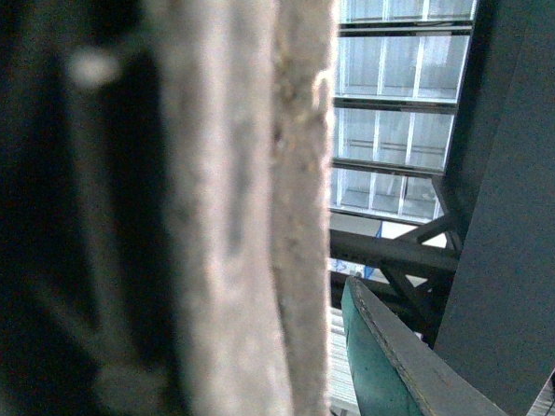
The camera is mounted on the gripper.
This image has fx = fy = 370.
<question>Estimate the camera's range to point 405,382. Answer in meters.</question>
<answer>Estimated at 0.065 meters.</answer>
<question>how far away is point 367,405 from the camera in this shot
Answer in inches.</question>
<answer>About 3.2 inches.</answer>
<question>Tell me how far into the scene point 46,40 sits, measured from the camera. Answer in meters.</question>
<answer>Depth: 0.067 meters.</answer>
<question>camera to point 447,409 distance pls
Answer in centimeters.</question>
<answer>It's roughly 5.9 centimeters from the lens.</answer>
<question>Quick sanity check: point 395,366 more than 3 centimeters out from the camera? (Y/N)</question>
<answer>Y.</answer>
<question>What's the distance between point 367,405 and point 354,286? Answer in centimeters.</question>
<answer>They're about 2.7 centimeters apart.</answer>
